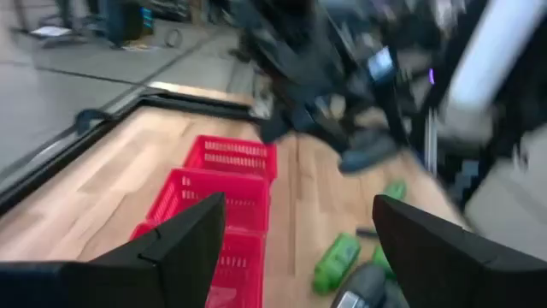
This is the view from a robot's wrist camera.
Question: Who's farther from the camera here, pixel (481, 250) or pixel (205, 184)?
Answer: Pixel (205, 184)

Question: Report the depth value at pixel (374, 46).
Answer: About 23.3 centimeters

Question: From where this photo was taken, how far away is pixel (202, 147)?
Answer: About 52.4 centimeters

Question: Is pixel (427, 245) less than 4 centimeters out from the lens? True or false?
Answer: False

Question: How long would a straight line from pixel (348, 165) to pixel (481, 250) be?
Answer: About 20.9 centimeters

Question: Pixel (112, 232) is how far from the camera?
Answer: About 36.7 centimeters

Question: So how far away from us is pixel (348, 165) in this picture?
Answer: About 27.1 centimeters

